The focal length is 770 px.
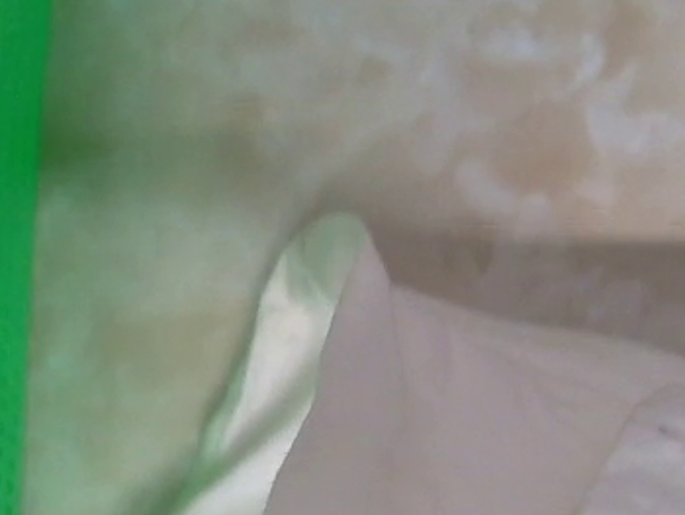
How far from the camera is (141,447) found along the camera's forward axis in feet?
0.87

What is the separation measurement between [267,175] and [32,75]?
0.293 ft

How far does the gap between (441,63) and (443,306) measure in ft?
0.30

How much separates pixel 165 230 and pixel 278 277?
46mm

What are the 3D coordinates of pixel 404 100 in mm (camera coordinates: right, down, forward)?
(23, -56, 288)

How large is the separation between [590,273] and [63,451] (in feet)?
0.63

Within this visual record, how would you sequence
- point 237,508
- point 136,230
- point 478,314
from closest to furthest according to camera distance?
1. point 237,508
2. point 478,314
3. point 136,230

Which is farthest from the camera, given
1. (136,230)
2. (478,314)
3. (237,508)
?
(136,230)

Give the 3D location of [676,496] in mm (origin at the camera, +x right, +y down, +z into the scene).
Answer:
(104, 74, 225)

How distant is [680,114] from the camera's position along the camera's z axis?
0.27m

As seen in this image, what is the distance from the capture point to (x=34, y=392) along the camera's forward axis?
0.905 feet

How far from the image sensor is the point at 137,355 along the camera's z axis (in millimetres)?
274

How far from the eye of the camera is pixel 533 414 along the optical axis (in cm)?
24.8

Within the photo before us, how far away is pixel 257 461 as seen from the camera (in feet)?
0.82

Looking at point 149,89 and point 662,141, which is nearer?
point 662,141

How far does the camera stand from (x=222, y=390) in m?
0.27

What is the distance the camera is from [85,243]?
0.29 metres

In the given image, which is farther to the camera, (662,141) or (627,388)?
(662,141)

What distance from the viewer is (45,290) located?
285 millimetres

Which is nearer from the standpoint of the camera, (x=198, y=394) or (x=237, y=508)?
(x=237, y=508)

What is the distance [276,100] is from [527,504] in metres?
0.17

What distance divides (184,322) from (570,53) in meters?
0.17

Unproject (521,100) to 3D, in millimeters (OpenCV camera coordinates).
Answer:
(65, -56, 282)
